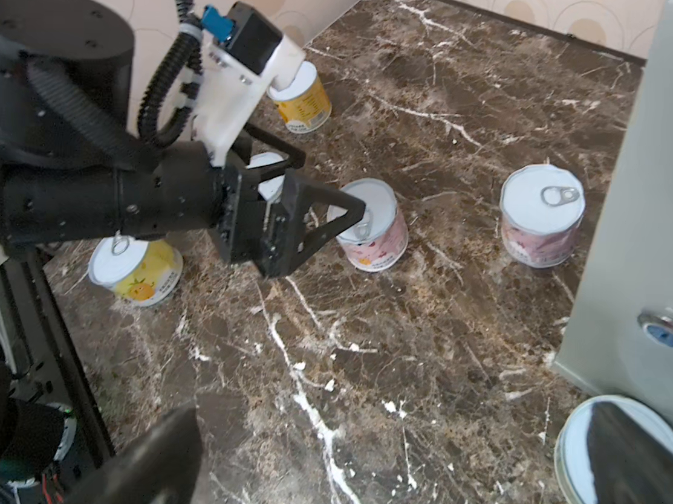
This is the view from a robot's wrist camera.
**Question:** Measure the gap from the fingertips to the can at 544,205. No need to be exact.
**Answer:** 32cm.

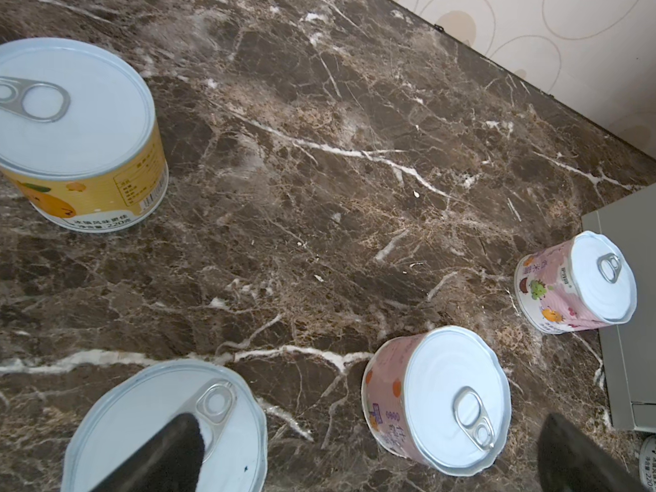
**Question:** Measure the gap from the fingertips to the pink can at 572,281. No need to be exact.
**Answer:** 24cm.

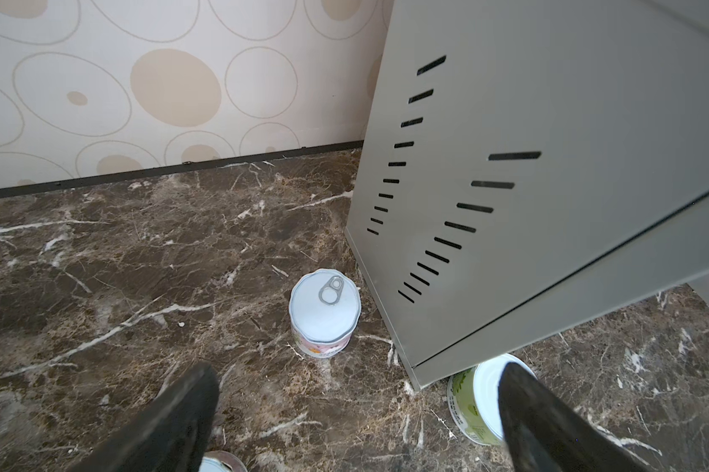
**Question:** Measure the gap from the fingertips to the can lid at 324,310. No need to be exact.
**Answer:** 20cm.

